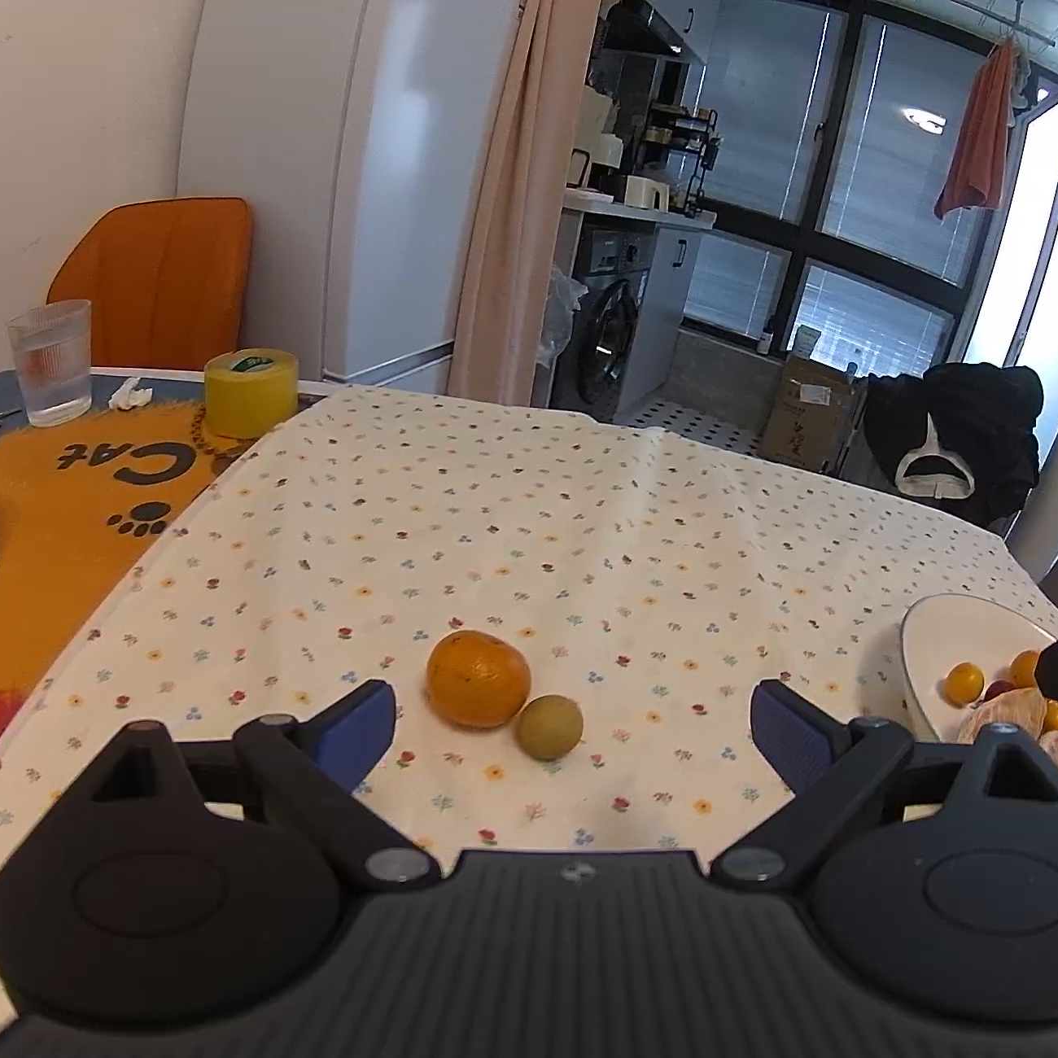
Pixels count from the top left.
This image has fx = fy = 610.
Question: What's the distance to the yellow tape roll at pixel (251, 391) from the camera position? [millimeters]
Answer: About 404 millimeters from the camera.

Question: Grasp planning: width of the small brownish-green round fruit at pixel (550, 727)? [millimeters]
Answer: It's about 30 millimeters across.

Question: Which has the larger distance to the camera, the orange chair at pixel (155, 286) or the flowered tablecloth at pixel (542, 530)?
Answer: The orange chair, by depth.

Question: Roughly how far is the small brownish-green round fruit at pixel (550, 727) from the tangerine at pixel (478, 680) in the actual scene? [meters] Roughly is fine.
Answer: 0.03 meters

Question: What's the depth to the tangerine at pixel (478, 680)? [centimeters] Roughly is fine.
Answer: Somewhere near 23 centimeters.

